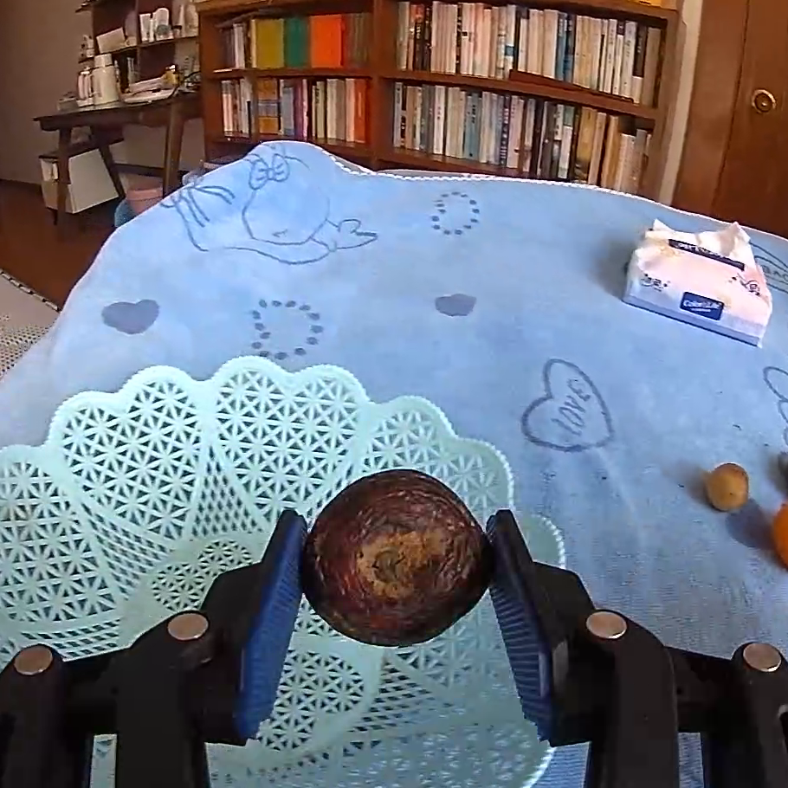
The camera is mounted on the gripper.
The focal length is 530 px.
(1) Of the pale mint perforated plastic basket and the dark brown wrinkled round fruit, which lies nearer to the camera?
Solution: The dark brown wrinkled round fruit.
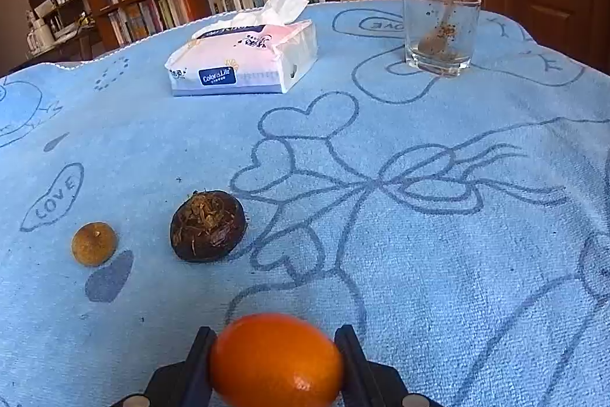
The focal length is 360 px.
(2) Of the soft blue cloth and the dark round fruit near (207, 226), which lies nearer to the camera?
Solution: The soft blue cloth.
